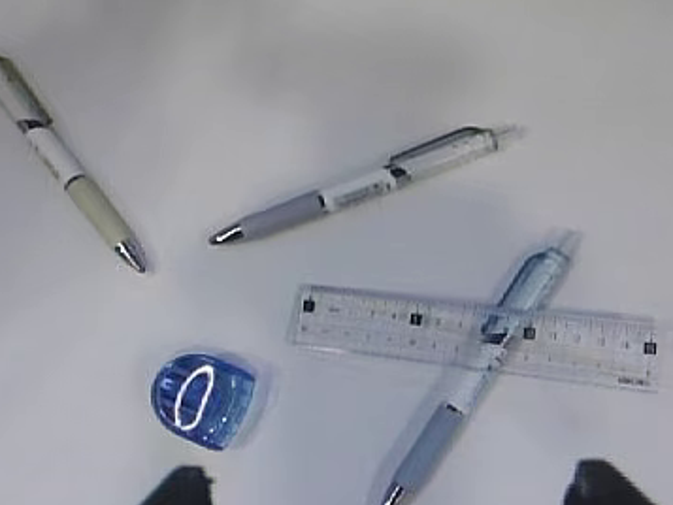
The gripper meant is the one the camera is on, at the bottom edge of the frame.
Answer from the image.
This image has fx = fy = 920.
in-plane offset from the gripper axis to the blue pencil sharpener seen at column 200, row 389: left: 2.8in, down: 4.9in
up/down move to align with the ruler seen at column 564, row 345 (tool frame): down: 4.3in
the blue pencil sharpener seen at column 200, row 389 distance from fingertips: 11.1in
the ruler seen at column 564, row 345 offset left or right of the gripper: right: 3.2in
